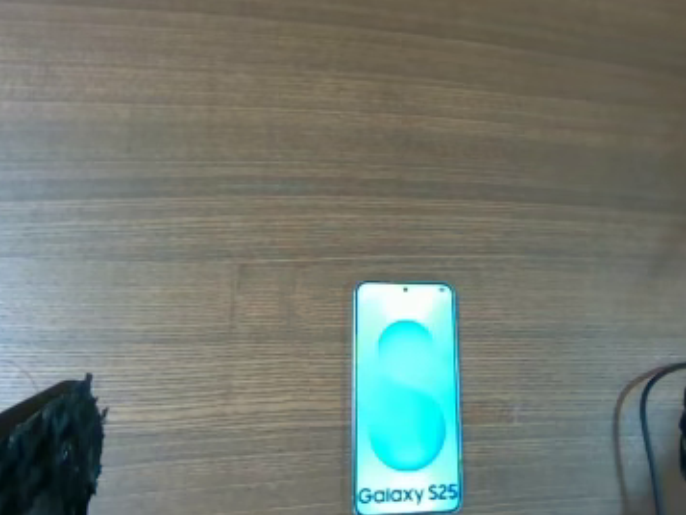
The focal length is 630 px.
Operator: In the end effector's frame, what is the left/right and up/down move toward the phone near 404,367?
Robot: Go 0.1 cm right and 21.0 cm down.
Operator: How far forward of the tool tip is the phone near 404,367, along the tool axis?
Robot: Estimated 24.9 cm.
